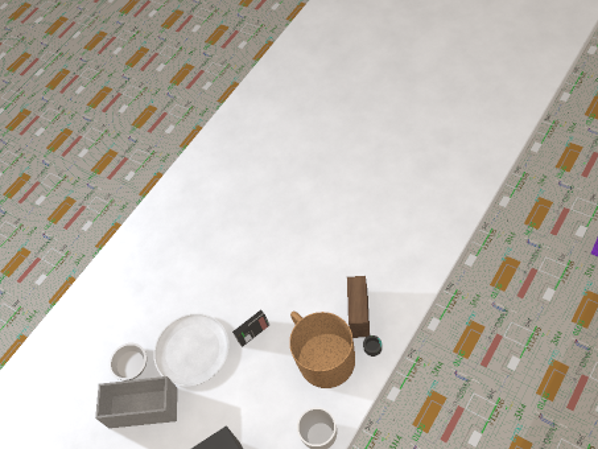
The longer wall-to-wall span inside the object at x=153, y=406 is 108 mm.
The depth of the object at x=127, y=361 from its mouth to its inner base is 14 mm.
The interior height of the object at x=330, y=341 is 77 mm.
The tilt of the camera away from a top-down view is 34°.
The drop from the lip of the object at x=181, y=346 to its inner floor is 8 mm.
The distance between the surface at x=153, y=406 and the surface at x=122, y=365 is 99 mm.
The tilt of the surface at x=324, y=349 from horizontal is 0°.
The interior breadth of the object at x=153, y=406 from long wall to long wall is 49 mm.
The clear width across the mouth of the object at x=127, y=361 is 59 mm.
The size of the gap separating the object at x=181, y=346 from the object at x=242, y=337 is 14 mm.
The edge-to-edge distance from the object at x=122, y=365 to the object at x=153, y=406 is 17 mm.
